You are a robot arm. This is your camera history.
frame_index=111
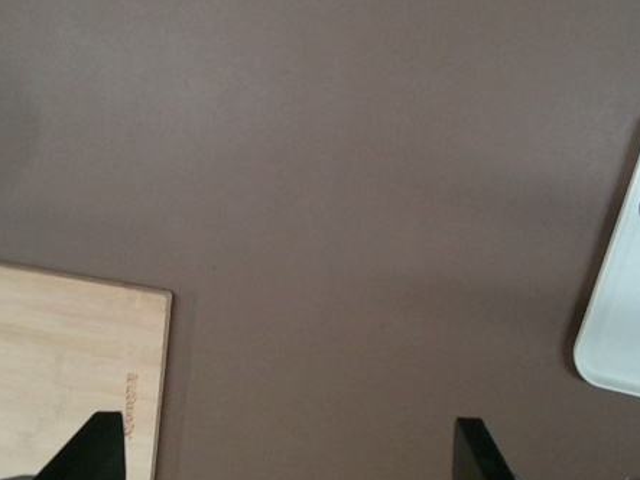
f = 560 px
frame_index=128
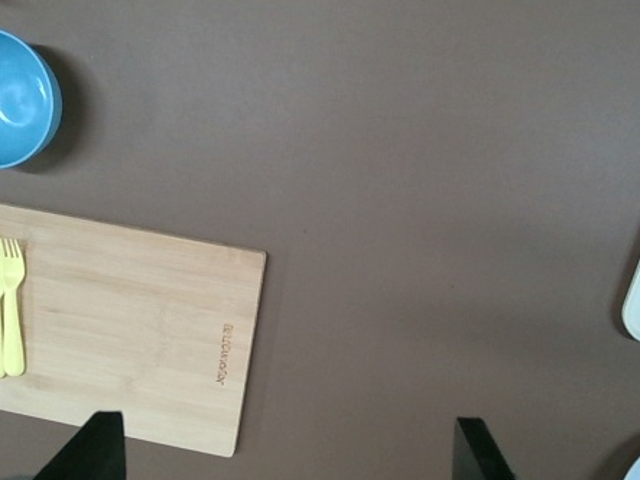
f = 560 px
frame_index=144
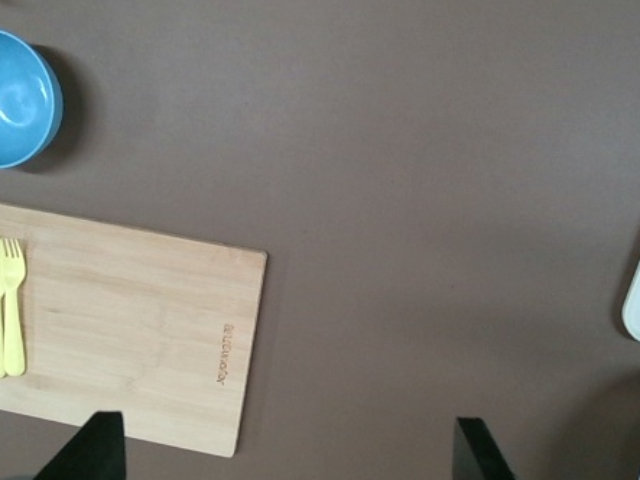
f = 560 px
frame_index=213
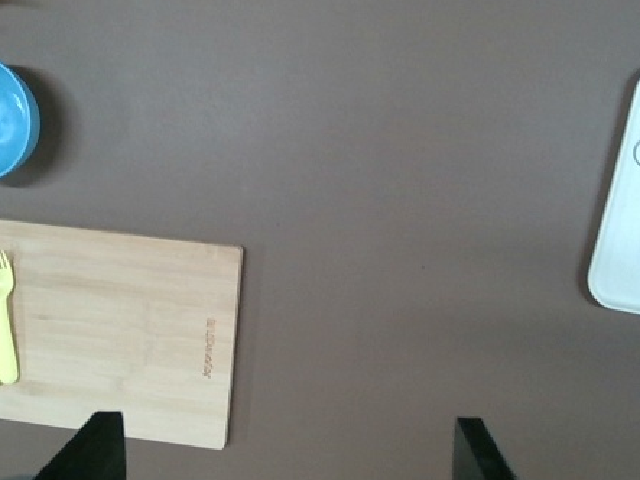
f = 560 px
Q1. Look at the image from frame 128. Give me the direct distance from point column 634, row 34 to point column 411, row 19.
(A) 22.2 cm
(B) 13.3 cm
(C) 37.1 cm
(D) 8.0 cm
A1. A

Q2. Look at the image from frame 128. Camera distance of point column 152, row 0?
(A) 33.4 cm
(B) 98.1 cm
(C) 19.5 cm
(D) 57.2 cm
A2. D

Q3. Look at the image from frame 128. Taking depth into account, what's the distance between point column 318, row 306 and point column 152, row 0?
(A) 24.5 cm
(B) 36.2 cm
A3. B

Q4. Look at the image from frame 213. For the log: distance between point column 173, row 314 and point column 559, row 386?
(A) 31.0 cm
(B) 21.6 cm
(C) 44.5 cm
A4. C

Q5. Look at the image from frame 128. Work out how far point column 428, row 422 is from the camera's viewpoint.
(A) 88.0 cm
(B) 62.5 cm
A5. B

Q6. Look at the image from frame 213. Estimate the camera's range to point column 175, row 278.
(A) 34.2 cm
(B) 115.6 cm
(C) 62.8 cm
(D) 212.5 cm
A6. C

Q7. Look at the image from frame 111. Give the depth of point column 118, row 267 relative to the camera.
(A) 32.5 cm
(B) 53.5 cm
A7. B

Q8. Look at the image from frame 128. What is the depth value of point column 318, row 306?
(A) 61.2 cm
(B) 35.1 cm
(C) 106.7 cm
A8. A

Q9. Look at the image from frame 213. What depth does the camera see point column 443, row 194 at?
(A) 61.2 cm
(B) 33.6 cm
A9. A

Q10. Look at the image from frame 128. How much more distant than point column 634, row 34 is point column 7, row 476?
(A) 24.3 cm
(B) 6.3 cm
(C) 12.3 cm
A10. C

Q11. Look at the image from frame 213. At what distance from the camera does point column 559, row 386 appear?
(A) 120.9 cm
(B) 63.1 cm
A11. B

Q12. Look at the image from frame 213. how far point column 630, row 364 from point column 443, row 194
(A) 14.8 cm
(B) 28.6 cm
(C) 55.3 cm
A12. B

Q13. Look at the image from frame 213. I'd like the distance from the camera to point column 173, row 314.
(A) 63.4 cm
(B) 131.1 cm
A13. A

